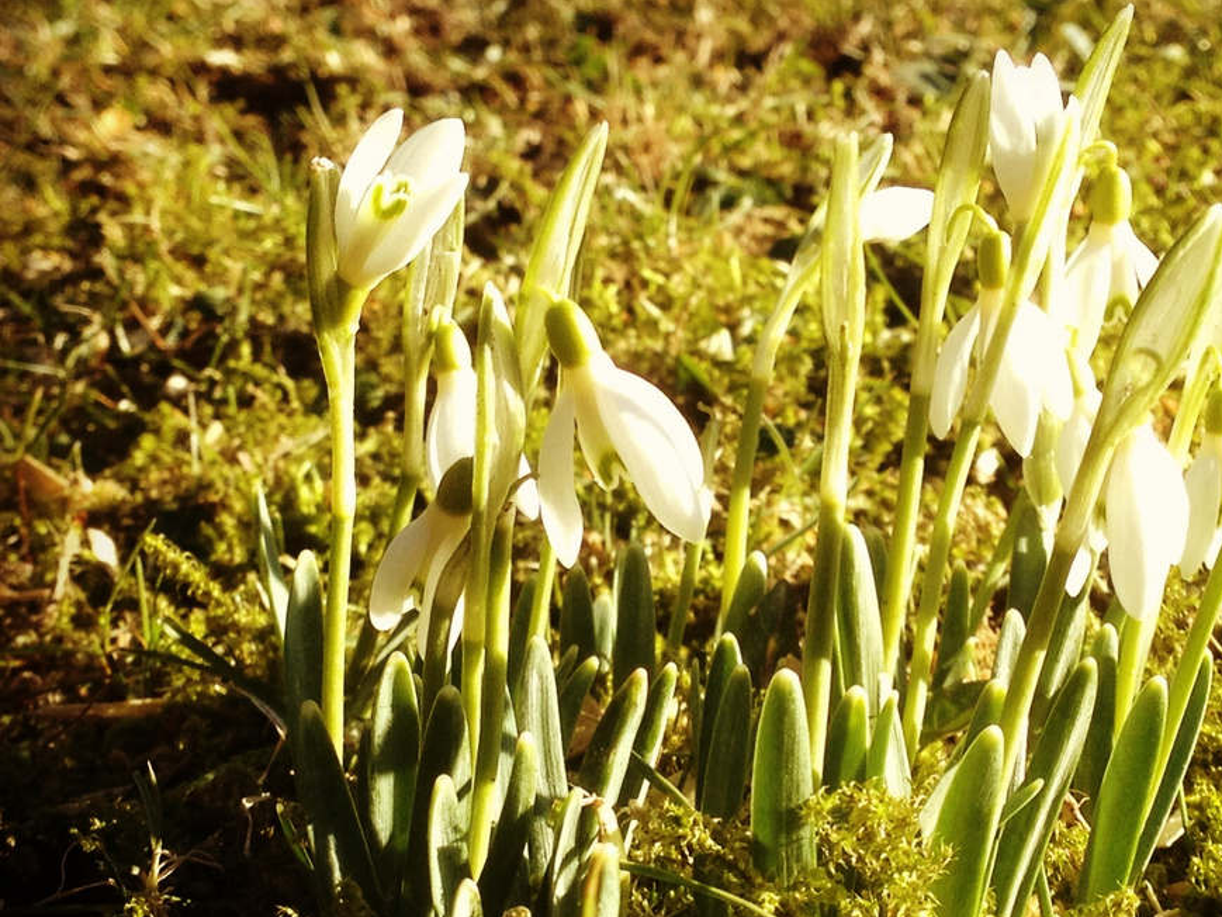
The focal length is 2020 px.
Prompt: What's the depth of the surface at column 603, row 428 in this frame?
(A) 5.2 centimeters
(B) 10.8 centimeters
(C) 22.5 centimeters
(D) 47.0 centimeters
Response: (C)

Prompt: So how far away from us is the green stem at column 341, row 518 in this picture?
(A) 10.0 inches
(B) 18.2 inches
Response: (A)

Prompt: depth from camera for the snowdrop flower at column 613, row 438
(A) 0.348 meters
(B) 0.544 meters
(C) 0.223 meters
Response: (C)

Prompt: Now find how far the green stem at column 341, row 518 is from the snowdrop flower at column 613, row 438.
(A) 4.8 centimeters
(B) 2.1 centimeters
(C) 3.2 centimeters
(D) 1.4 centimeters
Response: (A)

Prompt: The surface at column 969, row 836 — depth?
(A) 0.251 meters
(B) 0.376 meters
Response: (A)

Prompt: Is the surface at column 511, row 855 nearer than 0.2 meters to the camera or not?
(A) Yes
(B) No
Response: (B)

